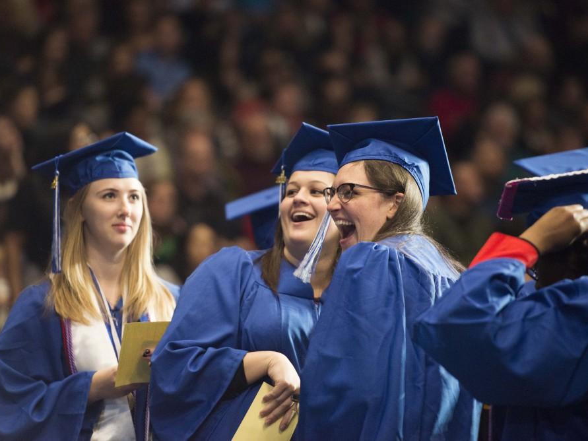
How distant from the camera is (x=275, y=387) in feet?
15.4

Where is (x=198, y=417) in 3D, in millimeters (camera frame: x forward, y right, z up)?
(4963, -297, -616)

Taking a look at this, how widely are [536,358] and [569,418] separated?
10.6 inches

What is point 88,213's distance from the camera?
20.2 feet

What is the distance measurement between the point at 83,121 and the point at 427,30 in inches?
205

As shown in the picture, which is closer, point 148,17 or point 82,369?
point 82,369

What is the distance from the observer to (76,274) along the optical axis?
6018 mm

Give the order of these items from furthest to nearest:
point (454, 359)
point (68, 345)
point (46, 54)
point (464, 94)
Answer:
point (464, 94) → point (46, 54) → point (68, 345) → point (454, 359)

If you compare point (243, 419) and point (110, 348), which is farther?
point (110, 348)

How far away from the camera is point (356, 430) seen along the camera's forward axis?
3956mm

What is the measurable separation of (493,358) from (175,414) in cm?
168

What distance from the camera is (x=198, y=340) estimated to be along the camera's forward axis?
4998 millimetres

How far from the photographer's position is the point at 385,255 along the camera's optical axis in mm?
4182

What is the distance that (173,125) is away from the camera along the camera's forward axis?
39.0 ft

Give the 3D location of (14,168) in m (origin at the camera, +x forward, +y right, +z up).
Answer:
(9.90, -1.74, 0.33)

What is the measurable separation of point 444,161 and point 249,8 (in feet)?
30.9

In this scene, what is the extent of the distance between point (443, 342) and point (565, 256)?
49 cm

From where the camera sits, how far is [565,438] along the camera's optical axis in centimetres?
371

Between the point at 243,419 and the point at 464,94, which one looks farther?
the point at 464,94

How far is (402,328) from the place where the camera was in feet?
13.3

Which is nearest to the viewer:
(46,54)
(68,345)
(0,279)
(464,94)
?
(68,345)

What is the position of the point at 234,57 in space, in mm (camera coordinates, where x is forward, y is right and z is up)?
(13012, -487, 1334)

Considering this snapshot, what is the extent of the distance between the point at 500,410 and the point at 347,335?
0.44 meters
